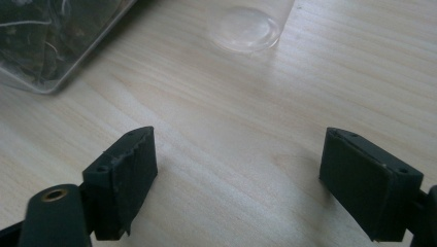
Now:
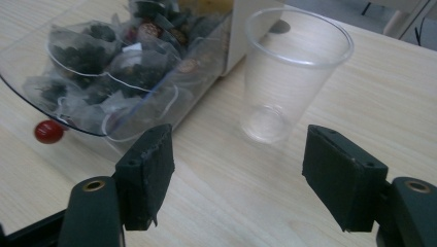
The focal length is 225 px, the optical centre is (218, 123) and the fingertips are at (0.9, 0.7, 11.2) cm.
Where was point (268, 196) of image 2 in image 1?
[243, 122]
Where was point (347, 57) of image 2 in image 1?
out of view
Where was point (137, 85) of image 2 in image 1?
out of view
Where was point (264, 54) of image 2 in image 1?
out of view
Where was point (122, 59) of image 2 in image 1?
out of view
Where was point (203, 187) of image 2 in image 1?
[146, 115]
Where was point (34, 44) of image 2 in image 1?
out of view
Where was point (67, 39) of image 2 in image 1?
out of view
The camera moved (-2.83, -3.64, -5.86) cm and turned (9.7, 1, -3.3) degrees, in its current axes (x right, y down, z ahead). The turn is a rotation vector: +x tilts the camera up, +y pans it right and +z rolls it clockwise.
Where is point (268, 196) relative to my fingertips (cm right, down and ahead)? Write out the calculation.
Match in image 1: (243, 122)
Lens distortion: small
Without the rotation = (243, 122) rotated by (-9.7, -1, 3.3) degrees = (238, 162)
Parallax in y = 162 - 196 = -34 px
Pixels from centre = 162 - 123 = 39 px
Depth = (focal length * move down - pixels from centre * move ahead) / parallax = (225 * (-3.64) - 39 * (-5.86)) / (-34) = (-819 - (-228.54)) / (-34) = -590.46 / (-34) = 17.4 cm
Right of the camera = (x - centre x) * depth / focal length = (268 - 218) * 17.4 / 225 = 3.9 cm
Down from the camera = (y - centre y) * depth / focal length = (196 - 123) * 17.4 / 225 = 5.6 cm
Offset = (right, down, depth) - fingertips = (3.9, 5.6, 17.4) - (0.9, 0.7, 11.2) = (3.0, 4.9, 6.2) cm
Would closing now pinch that exact spot? no
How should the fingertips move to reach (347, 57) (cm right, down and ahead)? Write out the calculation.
Match in image 1: out of view, so can't triangulate
Estimated depth ~ 13.2 cm
Right of the camera = (x - centre x) * depth / focal length = (347 - 218) * 13.2 / 225 = 7.6 cm
Down from the camera = (y - centre y) * depth / focal length = (57 - 123) * 13.2 / 225 = -3.9 cm
Offset = (right, down, depth) - fingertips = (7.6, -3.9, 13.2) - (0.9, 0.7, 11.2) = (6.7, -4.6, 2.0) cm
Would closing now pinch that exact spot? no
